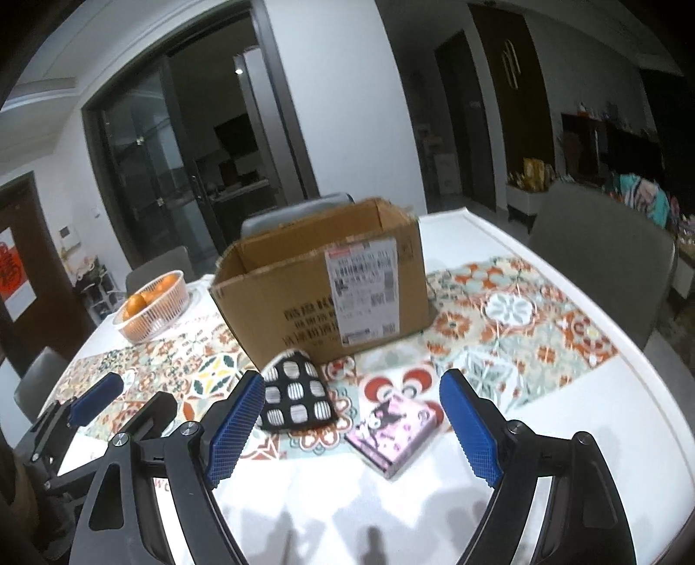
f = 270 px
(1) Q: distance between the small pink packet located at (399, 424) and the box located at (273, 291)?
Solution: 0.175 meters
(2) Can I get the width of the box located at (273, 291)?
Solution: 0.225 meters
